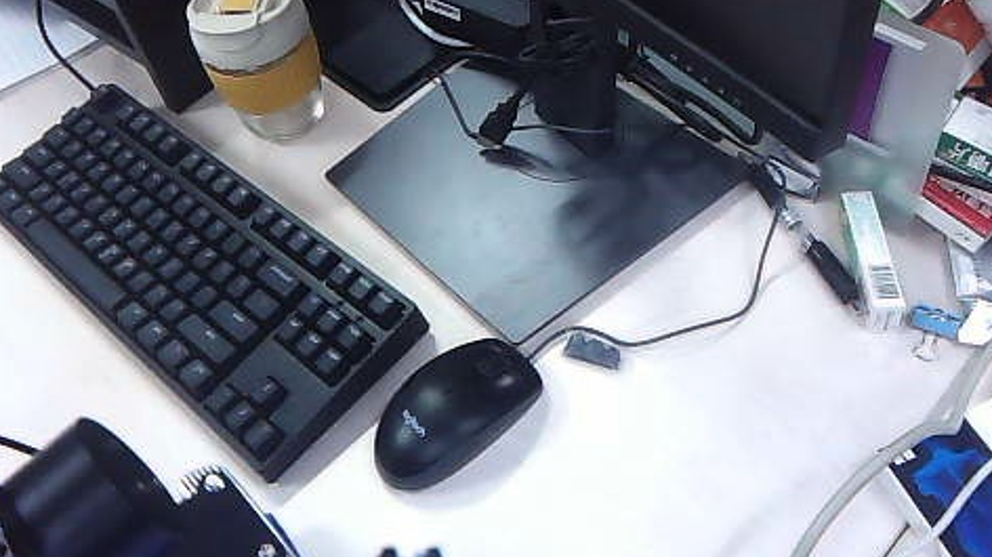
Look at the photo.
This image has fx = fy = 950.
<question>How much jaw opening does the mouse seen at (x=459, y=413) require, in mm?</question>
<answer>About 62 mm across.</answer>
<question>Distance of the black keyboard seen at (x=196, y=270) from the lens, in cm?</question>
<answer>The depth is 64.9 cm.</answer>
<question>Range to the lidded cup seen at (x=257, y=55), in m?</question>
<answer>Somewhere near 0.690 m.</answer>
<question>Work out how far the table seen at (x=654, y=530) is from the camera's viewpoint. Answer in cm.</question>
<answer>53.0 cm or so.</answer>
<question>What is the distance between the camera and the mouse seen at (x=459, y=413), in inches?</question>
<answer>The depth is 22.0 in.</answer>
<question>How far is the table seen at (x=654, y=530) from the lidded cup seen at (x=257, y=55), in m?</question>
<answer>About 0.418 m, straight-line.</answer>
